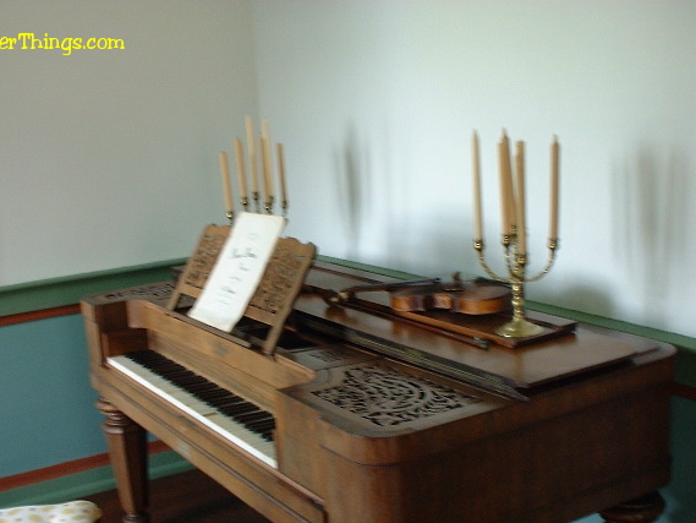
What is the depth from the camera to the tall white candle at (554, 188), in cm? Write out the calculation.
Edges: (555, 136), (553, 241)
Actual span across the line of sight: about 21.3 cm
Apparent span = sqrt((555 - 553)^2 + (241 - 136)^2) = 105 px
Focal length: about 860 px
Distance from the camera = focal length * actual span / apparent span = 860 * 21.3 / 105 = 174.5 cm
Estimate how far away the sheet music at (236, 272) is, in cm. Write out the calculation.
Edges: (265, 213), (209, 326)
Actual span across the line of sight: about 32.0 cm
Apparent span = sqrt((265 - 209)^2 + (326 - 213)^2) = 126 px
Distance from the camera = focal length * actual span / apparent span = 860 * 32.0 / 126 = 218.4 cm
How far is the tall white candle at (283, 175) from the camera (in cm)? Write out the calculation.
Edges: (280, 143), (285, 214)
Actual span across the line of sight: about 22.2 cm
Apparent span = sqrt((285 - 280)^2 + (214 - 143)^2) = 71 px
Distance from the camera = focal length * actual span / apparent span = 860 * 22.2 / 71 = 268.9 cm
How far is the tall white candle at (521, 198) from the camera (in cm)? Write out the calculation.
Edges: (518, 140), (522, 254)
Actual span across the line of sight: about 22.6 cm
Apparent span = sqrt((522 - 518)^2 + (254 - 140)^2) = 114 px
Distance from the camera = focal length * actual span / apparent span = 860 * 22.6 / 114 = 170.5 cm
